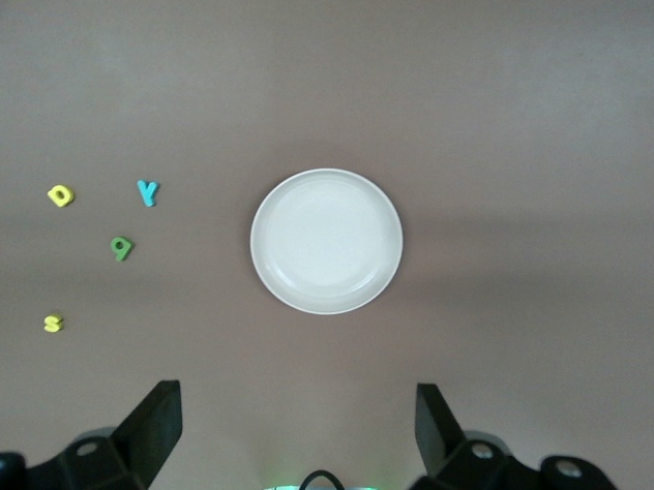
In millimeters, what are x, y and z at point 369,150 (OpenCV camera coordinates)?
(55, -121, 514)

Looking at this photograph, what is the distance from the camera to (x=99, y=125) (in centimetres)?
50.5

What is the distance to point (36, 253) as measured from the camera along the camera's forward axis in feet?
1.81

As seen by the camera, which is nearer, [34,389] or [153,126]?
[153,126]

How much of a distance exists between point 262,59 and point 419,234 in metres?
0.30

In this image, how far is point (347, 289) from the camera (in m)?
0.56

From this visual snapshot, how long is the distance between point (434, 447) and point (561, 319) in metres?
0.55

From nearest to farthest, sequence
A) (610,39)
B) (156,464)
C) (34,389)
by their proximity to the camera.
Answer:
1. (156,464)
2. (610,39)
3. (34,389)

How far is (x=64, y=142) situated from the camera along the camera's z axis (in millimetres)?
510

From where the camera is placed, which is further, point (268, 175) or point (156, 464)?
point (268, 175)

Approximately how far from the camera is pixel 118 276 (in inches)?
22.06

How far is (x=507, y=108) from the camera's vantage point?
0.50m

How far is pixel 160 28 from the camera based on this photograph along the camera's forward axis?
1.559 ft

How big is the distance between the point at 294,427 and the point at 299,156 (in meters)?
0.42

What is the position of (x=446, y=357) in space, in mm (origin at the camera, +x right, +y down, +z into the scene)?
(178, 167, 593)

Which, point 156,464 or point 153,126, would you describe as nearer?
point 156,464

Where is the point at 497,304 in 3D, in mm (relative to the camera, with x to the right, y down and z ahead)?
(244, 85, 570)

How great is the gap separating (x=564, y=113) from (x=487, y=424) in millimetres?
469

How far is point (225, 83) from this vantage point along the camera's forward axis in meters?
0.49

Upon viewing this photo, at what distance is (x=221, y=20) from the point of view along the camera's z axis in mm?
473

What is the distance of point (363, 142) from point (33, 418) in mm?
658

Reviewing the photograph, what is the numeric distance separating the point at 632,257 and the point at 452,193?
27.6cm

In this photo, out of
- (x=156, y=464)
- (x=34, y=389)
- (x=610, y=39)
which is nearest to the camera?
(x=156, y=464)
